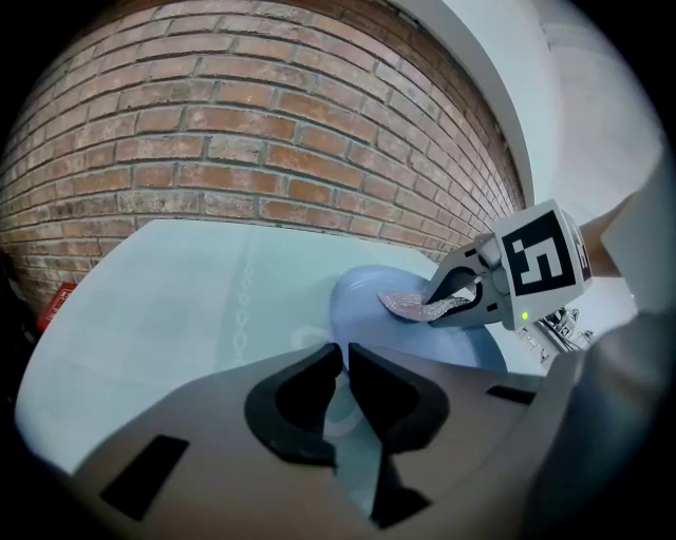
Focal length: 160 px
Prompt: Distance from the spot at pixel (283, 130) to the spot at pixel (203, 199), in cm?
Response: 22.0 cm

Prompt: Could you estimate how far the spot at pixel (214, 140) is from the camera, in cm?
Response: 20.8 cm

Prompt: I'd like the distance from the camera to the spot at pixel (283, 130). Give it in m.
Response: 0.248 m

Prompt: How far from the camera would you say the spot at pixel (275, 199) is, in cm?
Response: 32.5 cm

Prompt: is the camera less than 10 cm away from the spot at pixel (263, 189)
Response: no

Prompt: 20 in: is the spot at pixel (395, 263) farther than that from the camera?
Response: no

